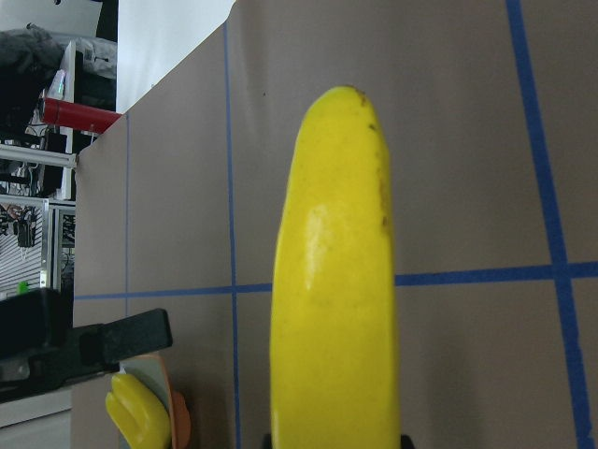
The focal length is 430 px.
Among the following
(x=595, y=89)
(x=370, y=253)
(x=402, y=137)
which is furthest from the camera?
(x=402, y=137)

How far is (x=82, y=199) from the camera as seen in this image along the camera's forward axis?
1.171 meters

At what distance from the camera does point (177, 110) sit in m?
0.751

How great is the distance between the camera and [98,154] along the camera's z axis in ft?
3.556

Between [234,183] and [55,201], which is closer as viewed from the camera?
[234,183]

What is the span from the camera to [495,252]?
0.323 meters

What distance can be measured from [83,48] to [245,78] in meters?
1.747

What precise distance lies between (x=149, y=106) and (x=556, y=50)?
0.733m

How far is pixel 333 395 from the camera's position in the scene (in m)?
0.119

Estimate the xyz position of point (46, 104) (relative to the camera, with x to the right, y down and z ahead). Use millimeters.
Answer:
(-611, -287, 1038)

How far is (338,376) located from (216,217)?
533 mm

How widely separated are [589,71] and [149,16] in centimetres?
115.9

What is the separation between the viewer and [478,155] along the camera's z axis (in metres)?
0.338

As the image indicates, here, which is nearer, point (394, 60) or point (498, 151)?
point (498, 151)

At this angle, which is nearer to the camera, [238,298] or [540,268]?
[540,268]

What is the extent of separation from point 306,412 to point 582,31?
1.017 ft

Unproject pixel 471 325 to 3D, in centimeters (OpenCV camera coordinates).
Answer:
(13.3, 7.9, 33.4)

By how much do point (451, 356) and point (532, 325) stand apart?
6.9cm

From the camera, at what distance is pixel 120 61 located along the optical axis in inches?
51.87

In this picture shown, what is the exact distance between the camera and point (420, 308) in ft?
1.210

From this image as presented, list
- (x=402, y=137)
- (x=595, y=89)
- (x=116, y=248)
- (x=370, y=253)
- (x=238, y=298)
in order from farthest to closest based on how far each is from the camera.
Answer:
(x=116, y=248) → (x=238, y=298) → (x=402, y=137) → (x=595, y=89) → (x=370, y=253)

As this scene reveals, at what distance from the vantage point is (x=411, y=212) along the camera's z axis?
381 millimetres

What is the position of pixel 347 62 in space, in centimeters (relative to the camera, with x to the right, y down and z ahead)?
(5.0, -16.8, 45.1)
